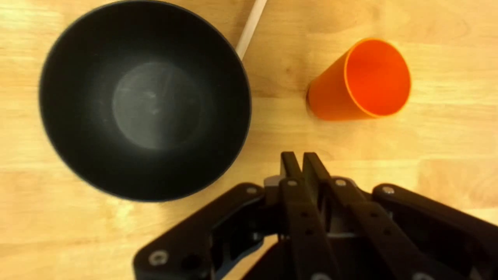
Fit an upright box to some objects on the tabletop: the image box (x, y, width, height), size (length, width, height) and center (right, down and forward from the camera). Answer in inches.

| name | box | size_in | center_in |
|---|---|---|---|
| orange cup | [307, 38, 104, 83] | [2.8, 2.5, 3.9] | [4.0, -2.3, 11.8] |

